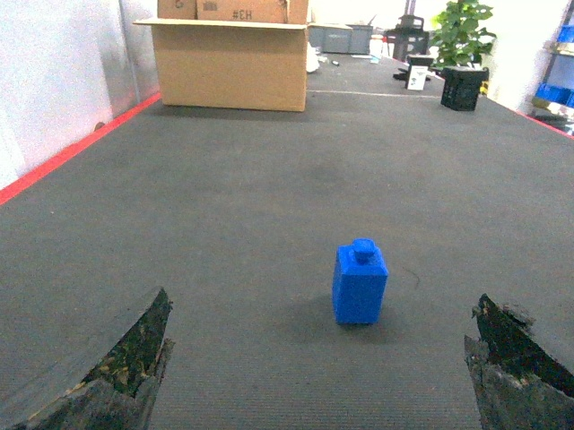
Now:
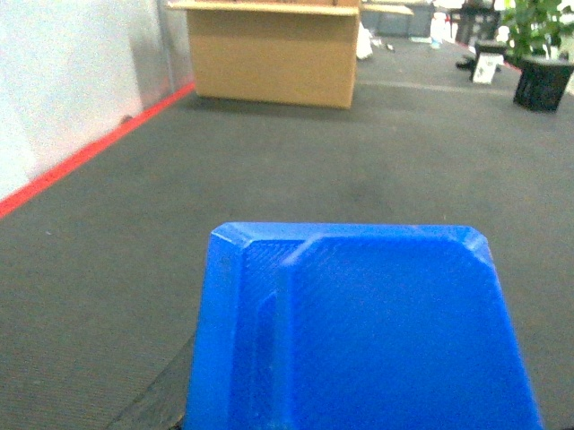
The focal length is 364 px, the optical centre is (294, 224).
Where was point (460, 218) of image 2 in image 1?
[400, 185]
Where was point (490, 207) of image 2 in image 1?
[423, 177]
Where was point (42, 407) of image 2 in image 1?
[87, 321]
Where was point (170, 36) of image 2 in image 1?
[134, 52]
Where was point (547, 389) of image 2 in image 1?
[464, 281]
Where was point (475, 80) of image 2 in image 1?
[409, 87]
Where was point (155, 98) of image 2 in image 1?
[123, 108]
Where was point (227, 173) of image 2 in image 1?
[203, 162]
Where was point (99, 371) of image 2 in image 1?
[126, 297]
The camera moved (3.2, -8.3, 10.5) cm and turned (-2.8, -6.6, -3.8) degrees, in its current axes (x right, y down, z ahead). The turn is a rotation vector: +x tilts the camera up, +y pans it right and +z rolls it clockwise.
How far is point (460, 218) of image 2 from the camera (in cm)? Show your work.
Match in image 1: (400, 185)
Lens distortion: small
Corrected for the turn = (400, 185) rotated by (2.8, 6.6, 3.8) degrees = (451, 174)
Disparity in y = 174 - 218 = -44 px
Pixels from centre = 174 - 224 = -50 px
Depth = (focal length * move down - pixels from centre * move ahead) / disparity = (364 * (-8.3) - (-50) * 10.5) / (-44) = (-3021.2 - (-525)) / (-44) = -2496.2 / (-44) = 56.7 cm
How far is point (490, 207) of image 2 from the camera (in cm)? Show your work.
Match in image 1: (423, 177)
Lens distortion: small
Corrected for the turn = (423, 177) rotated by (2.8, 6.6, 3.8) degrees = (477, 167)
Disparity in y = 167 - 207 = -40 px
Pixels from centre = 167 - 224 = -57 px
Depth = (focal length * move down - pixels from centre * move ahead) / disparity = (364 * (-8.3) - (-57) * 10.5) / (-40) = (-3021.2 - (-598.5)) / (-40) = -2422.7 / (-40) = 60.6 cm
